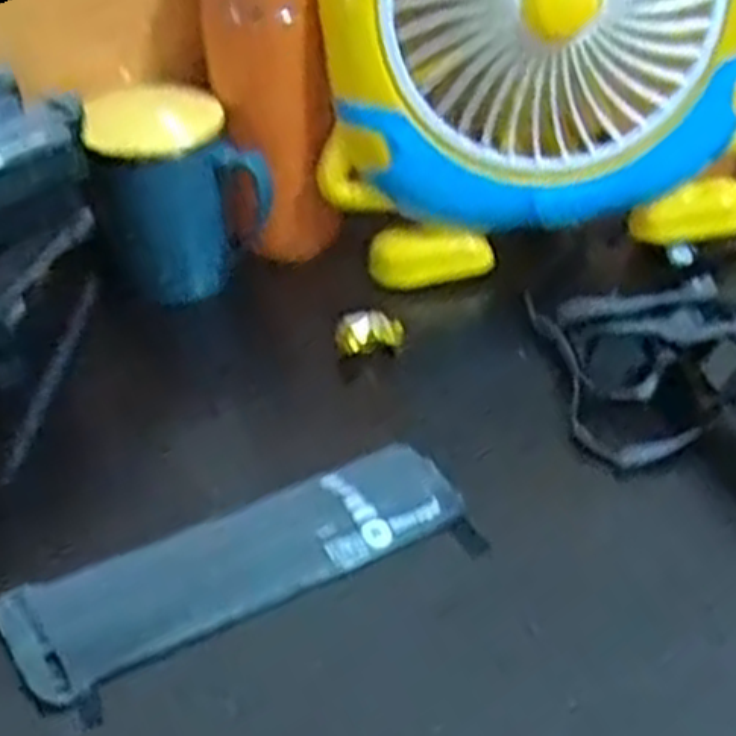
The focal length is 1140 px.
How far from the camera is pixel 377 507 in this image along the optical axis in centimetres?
52.4

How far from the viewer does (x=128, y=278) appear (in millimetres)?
673

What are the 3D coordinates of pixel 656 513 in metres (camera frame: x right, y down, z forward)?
(0.137, 0.069, 0.534)

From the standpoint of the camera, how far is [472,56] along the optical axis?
1.981ft

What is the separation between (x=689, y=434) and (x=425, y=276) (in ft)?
0.63

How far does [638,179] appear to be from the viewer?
2.102ft

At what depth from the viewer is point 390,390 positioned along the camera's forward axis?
634mm

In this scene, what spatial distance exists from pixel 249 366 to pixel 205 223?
0.281ft

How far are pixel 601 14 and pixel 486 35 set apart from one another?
0.201 feet

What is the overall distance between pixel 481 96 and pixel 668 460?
0.22 metres

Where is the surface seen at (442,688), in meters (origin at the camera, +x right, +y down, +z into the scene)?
(0.034, 0.147, 0.517)

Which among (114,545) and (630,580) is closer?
(630,580)

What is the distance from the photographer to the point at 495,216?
0.65 metres

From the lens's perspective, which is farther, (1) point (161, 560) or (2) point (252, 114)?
(2) point (252, 114)

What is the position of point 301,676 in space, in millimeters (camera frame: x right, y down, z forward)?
(-31, 143, 529)

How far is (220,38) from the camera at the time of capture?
2.067 ft

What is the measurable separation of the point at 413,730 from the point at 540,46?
0.35 meters

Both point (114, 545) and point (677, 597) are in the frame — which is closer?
point (677, 597)

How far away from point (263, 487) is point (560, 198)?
229 millimetres

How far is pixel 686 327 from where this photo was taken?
0.57m

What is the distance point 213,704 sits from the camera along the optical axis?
0.53 meters

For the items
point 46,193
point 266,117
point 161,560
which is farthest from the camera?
point 266,117

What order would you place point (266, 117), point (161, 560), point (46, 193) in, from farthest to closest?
point (266, 117), point (46, 193), point (161, 560)
